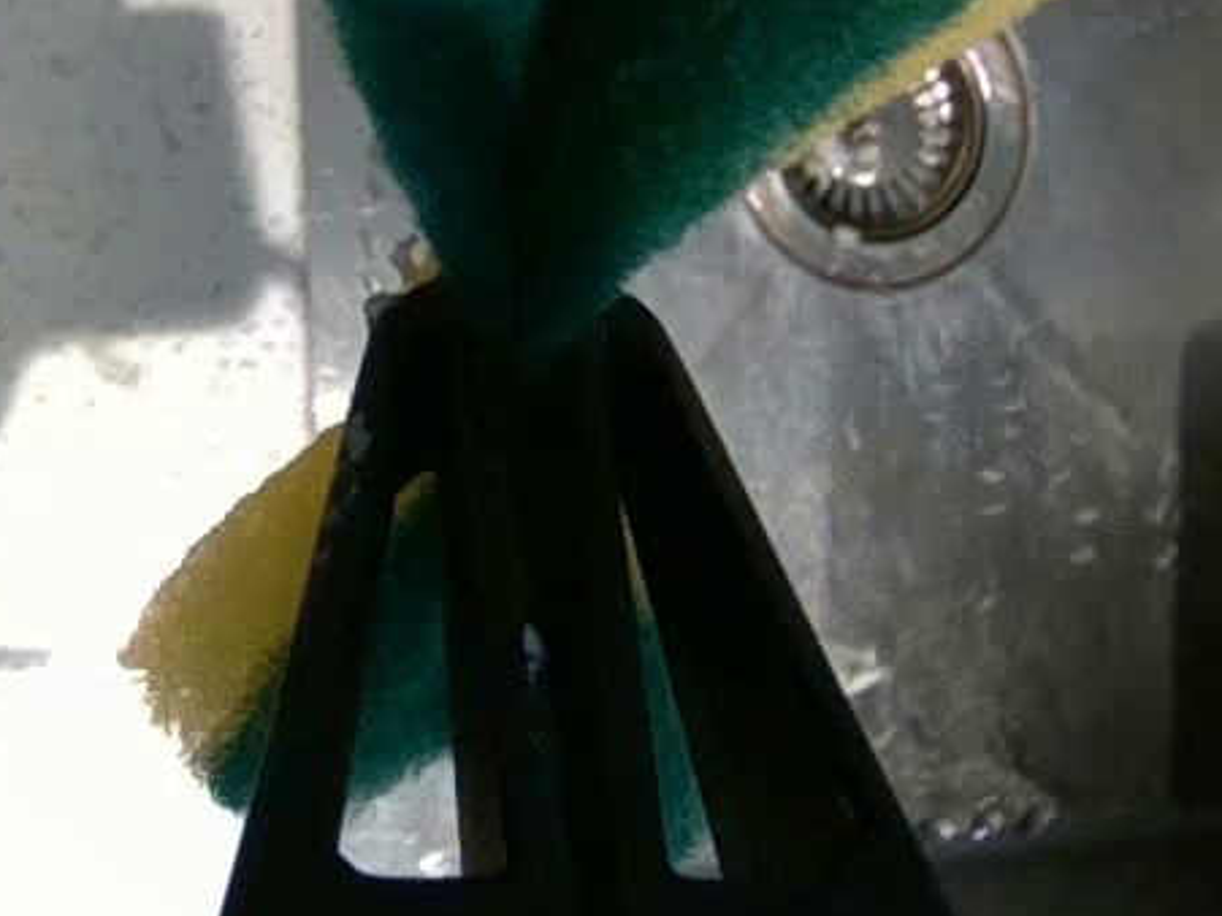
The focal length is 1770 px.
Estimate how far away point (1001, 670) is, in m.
0.62
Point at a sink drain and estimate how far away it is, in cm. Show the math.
Position in the image: (879, 204)
Edge pixels: (798, 259), (1027, 110)
Span in the image = sqrt((1027 - 798)**2 + (259 - 110)**2) = 273 px
Physical span ~ 9.8 cm
Distance = focal length * physical span / span in the image = 1770 * 9.8 / 273 = 63.5 cm
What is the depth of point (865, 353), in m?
0.60
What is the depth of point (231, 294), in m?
0.35
